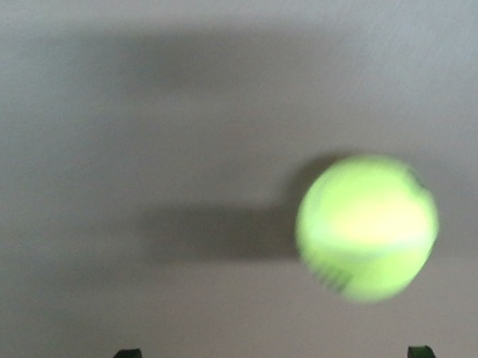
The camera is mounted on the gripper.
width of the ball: 6.5 centimetres
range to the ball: 19.7 centimetres
